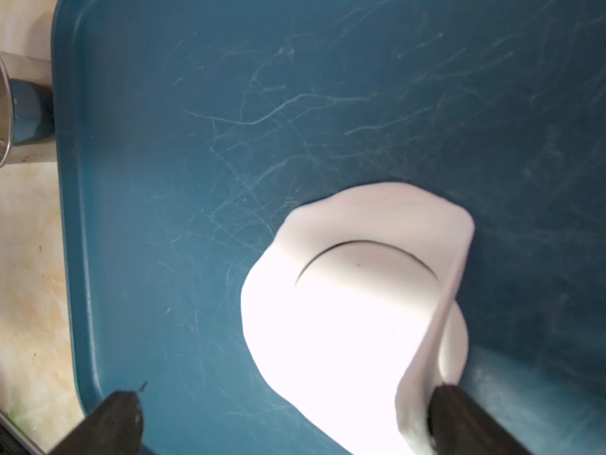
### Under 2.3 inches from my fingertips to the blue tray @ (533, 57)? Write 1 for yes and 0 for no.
0

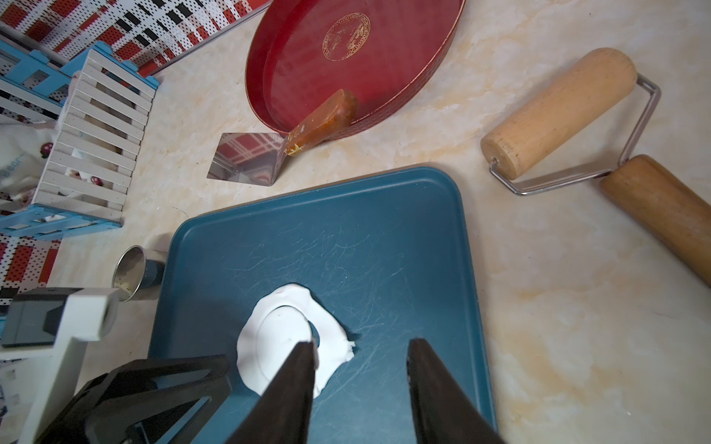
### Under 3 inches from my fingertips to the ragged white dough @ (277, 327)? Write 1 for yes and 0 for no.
0

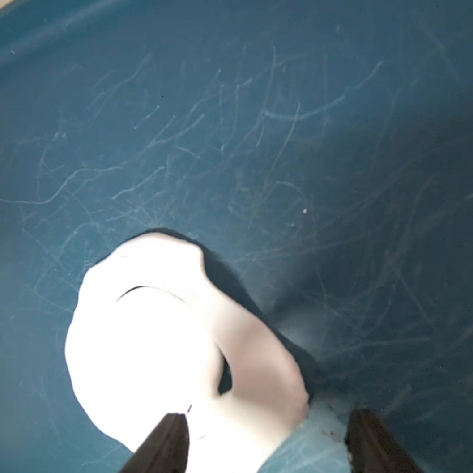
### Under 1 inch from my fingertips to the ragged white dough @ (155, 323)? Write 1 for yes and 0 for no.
0

